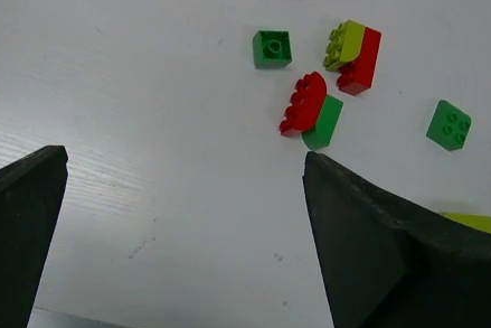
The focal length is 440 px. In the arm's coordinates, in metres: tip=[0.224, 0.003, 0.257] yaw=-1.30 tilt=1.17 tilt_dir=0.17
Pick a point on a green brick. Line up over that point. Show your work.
Green brick: at (450, 125)
Where the gripper would land: (129, 204)
Gap right in the image ≈ 0.321 m
Gap up in the image ≈ 0.083 m
Image right, in the arm's axes = (cos(yaw), sin(yaw)) = (cos(-1.30), sin(-1.30)) = (0.267, -0.964)
Image up, in the arm's axes = (-sin(yaw), cos(yaw)) = (0.964, 0.267)
Move = gap right · image right + gap up · image up = 0.321 · (0.267, -0.964) + 0.083 · (0.964, 0.267) = (0.166, -0.287) m
Goal = tip + move = (0.224, 0.003) + (0.166, -0.287) = (0.390, -0.284) m
Distance to move = √(0.166² + (-0.287)²) = 0.332 m
Lined up already (within 0.02 m)? 0.332 ≥ 0.02, so no
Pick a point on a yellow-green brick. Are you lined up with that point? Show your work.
Yellow-green brick: at (346, 38)
Where the gripper would land: (129, 204)
Gap right in the image ≈ 0.203 m
Gap up in the image ≈ 0.163 m
Image right, in the arm's axes = (cos(yaw), sin(yaw)) = (cos(-1.30), sin(-1.30)) = (0.267, -0.964)
Image up, in the arm's axes = (-sin(yaw), cos(yaw)) = (0.964, 0.267)
Move = gap right · image right + gap up · image up = 0.203 · (0.267, -0.964) + 0.163 · (0.964, 0.267) = (0.211, -0.152) m
Goal = tip + move = (0.224, 0.003) + (0.211, -0.152) = (0.435, -0.149) m
Distance to move = √(0.211² + (-0.152)²) = 0.260 m
Lined up (within 0.02 m)? 0.260 ≥ 0.02, so no
